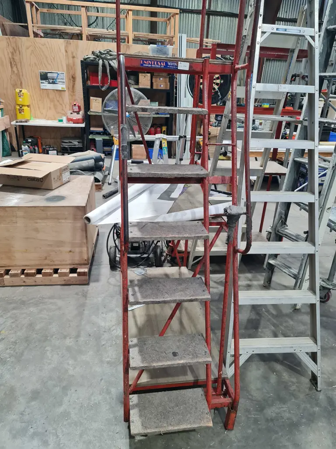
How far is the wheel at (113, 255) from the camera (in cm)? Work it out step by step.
Endpoints: (112, 245), (112, 268)
Real size ~ 22.5 cm
Size in the image = 268 - 245 = 23 px
Focal length ~ 320 px
Depth = focal length * real size / size in the image = 320 * 22.5 / 23 = 313.0 cm
